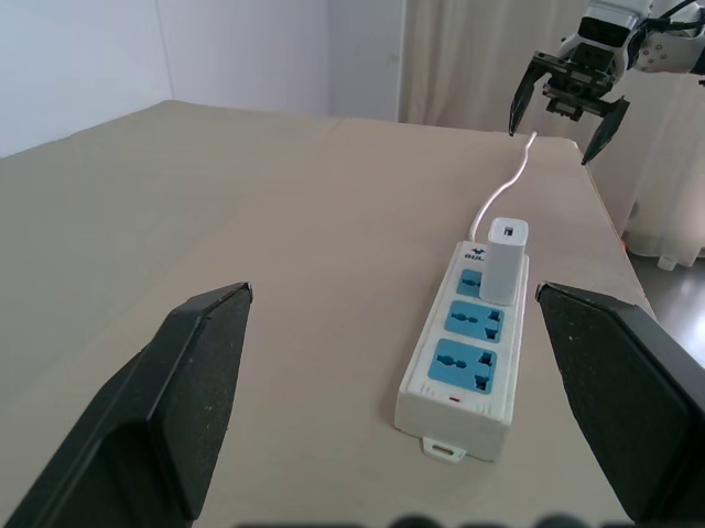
The point at x=666, y=462 vs the charger at x=505, y=260, which is nearer the lens?
the point at x=666, y=462
Does the camera see the point at x=467, y=483 at a greater distance than the point at x=271, y=216?
no
Is the separation between the point at x=190, y=323 and the camera under 10cm?
yes
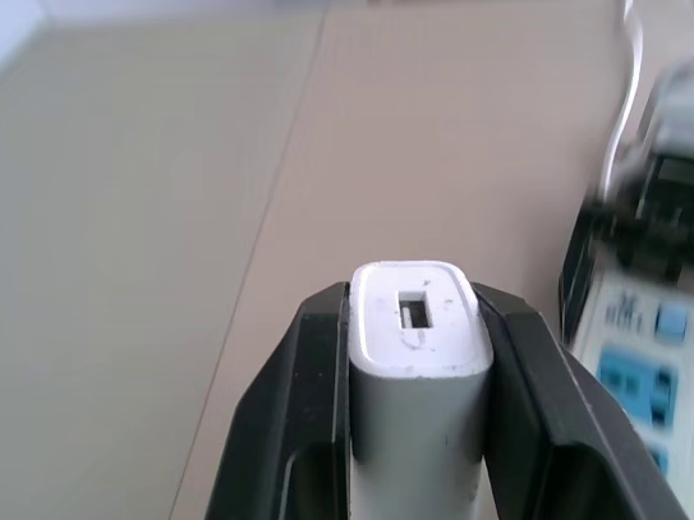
The white charger at x=418, y=389 vs the point at x=554, y=318, which is nearer the lens?
the white charger at x=418, y=389
Does the camera see the point at x=690, y=316 at a greater distance than the point at x=252, y=423?
yes
Is the separation between the point at x=338, y=395 and the camera under 8.4cm?
yes
